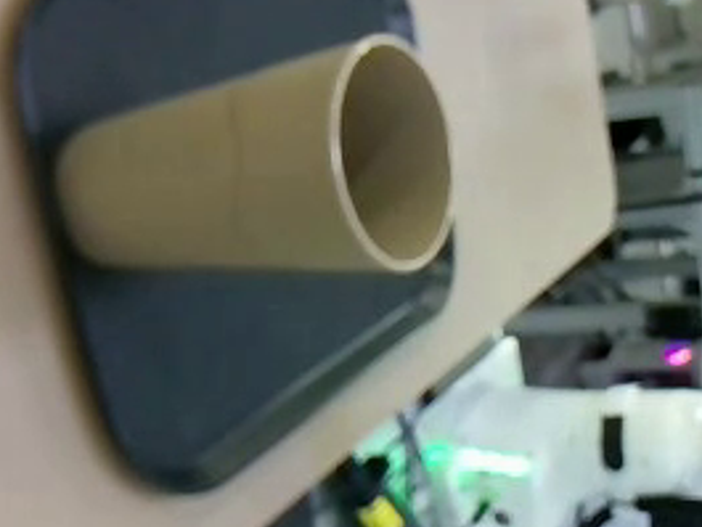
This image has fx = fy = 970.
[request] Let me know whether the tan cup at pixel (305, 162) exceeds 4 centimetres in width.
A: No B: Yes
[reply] B
